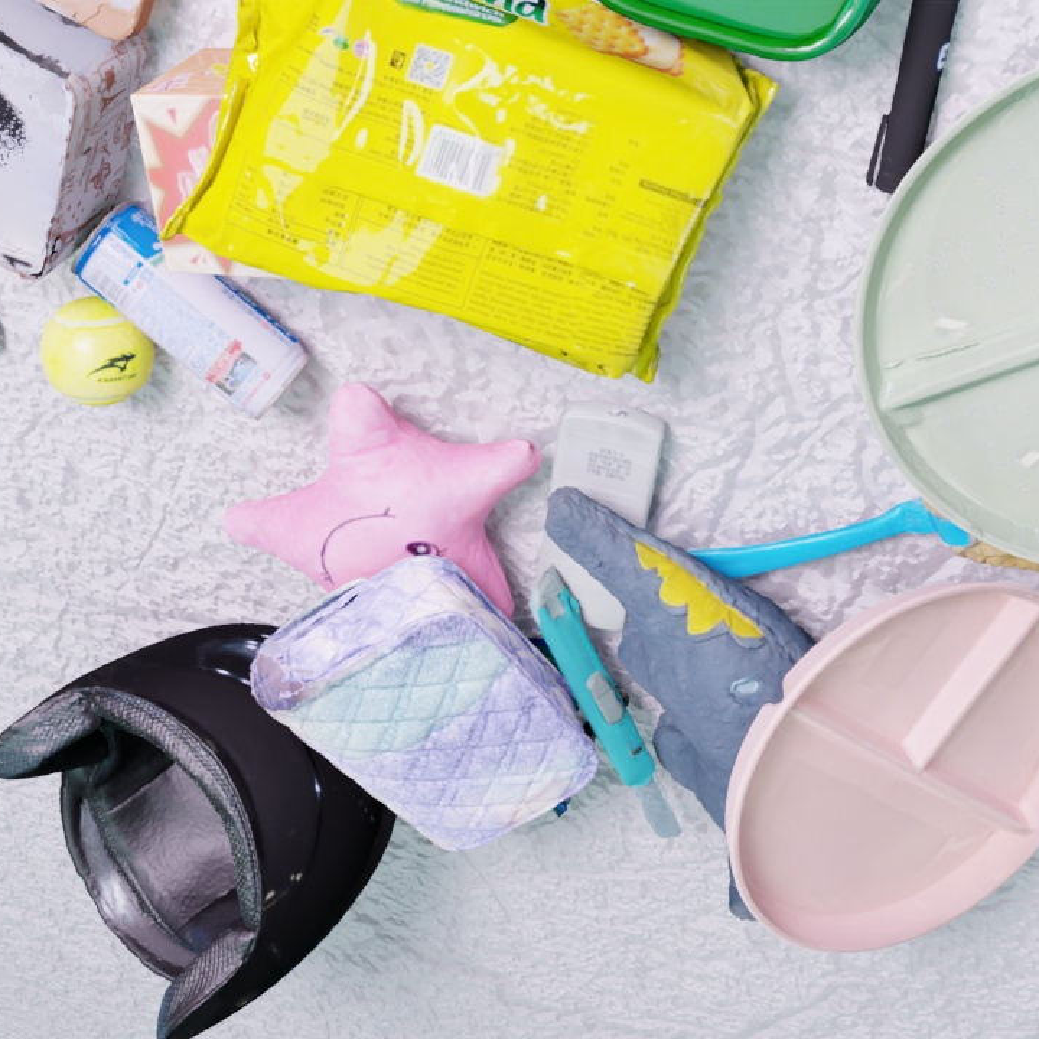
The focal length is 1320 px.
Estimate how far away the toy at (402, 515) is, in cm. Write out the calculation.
Edge pixels: (225, 512), (512, 613)
Actual size parallel to the image plane: about 17.8 cm
Size in pixels = sqrt((512 - 225)^2 + (613 - 512)^2) = 304 px
Depth = focal length * actual size / size in pixels = 1320 * 17.8 / 304 = 77.3 cm
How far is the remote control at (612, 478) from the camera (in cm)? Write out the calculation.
Edge pixels: (629, 408), (587, 625)
Actual size parallel to the image plane: about 12.7 cm
Size in pixels = sqrt((629 - 587)^2 + (625 - 408)^2) = 221 px
Depth = focal length * actual size / size in pixels = 1320 * 12.7 / 221 = 75.9 cm
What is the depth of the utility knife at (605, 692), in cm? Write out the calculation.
Edge pixels: (540, 577), (665, 838)
Actual size parallel to the image plane: about 17.3 cm
Size in pixels = sqrt((665 - 540)^2 + (838 - 577)^2) = 289 px
Depth = focal length * actual size / size in pixels = 1320 * 17.3 / 289 = 79.0 cm
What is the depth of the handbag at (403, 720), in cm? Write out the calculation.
Edge pixels: (330, 593), (545, 815)
Actual size parallel to the image plane: about 18.2 cm
Size in pixels = sqrt((545 - 330)^2 + (815 - 593)^2) = 309 px
Depth = focal length * actual size / size in pixels = 1320 * 18.2 / 309 = 77.7 cm
